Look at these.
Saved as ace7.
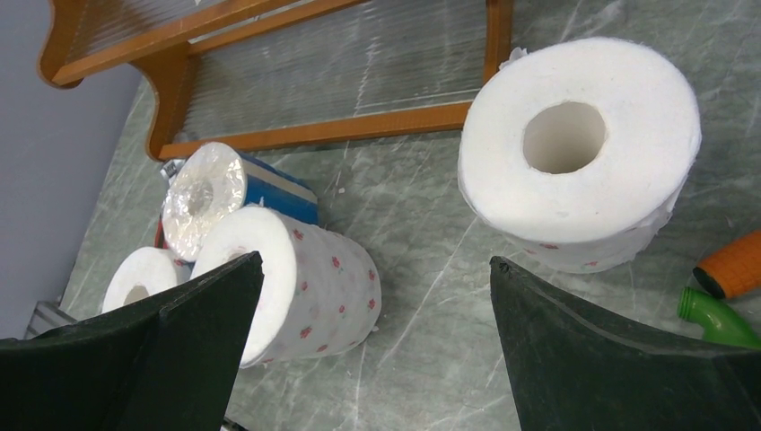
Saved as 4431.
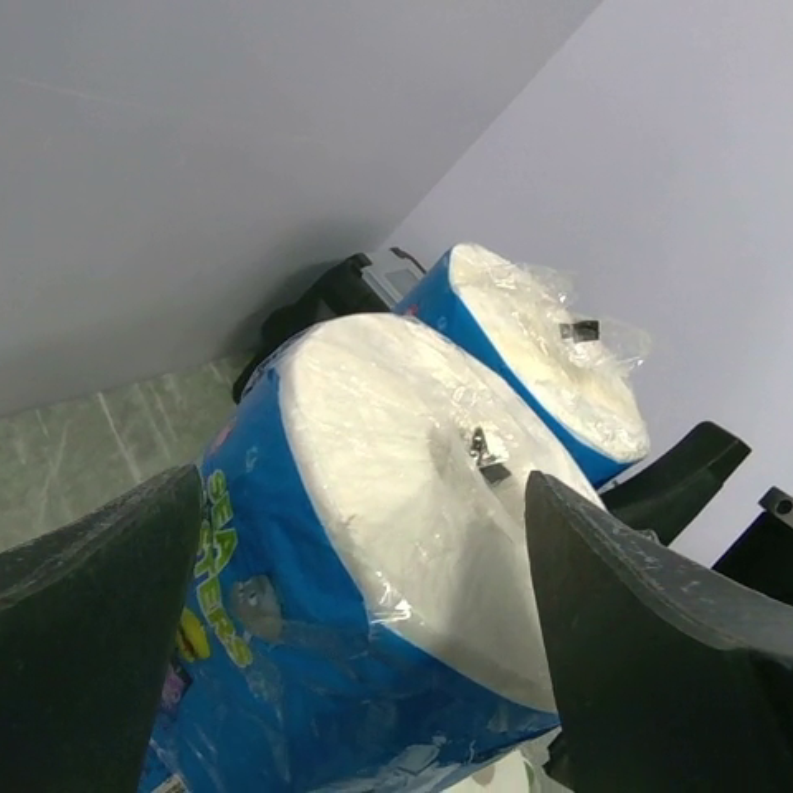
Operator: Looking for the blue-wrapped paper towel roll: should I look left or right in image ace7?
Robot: Left
